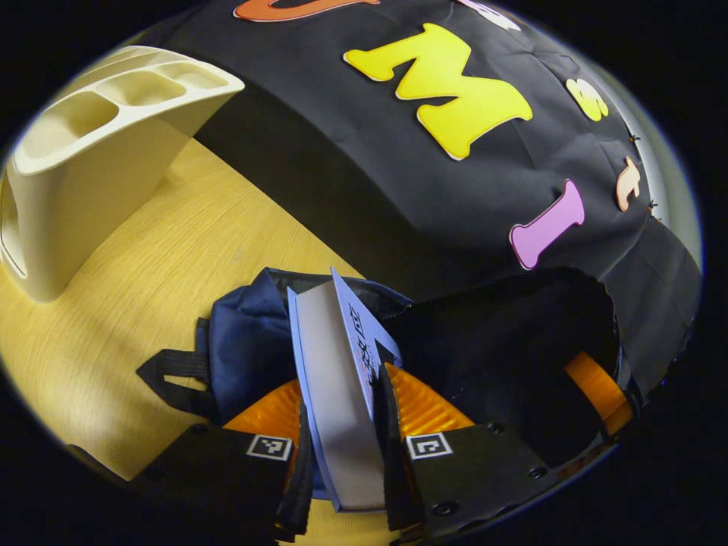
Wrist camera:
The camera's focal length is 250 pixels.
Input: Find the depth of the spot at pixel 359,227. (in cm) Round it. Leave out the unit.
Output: 49
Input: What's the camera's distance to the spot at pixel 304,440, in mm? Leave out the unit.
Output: 69
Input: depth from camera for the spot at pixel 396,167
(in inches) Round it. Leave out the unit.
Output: 16
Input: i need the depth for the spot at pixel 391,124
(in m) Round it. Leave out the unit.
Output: 0.36
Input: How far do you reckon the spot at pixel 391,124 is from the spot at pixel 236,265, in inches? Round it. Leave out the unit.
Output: 15
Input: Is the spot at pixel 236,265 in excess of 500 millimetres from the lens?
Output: no
